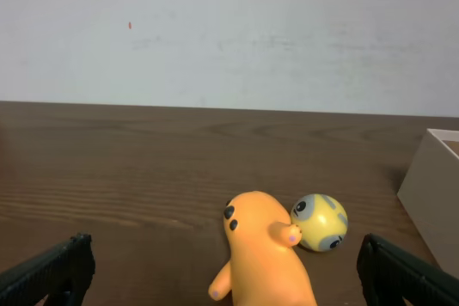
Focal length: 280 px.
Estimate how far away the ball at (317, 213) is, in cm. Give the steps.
Actual size ≈ 5.5 cm
Opposite edges: (310, 194), (331, 248)
Apparent size = √((331 - 310)² + (248 - 194)²) = 58 px
Distance = focal length · actual size / apparent size = 280 · 5.5 / 58 = 26.6 cm
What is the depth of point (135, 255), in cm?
28.8
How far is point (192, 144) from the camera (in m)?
0.480
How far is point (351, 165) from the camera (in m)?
0.440
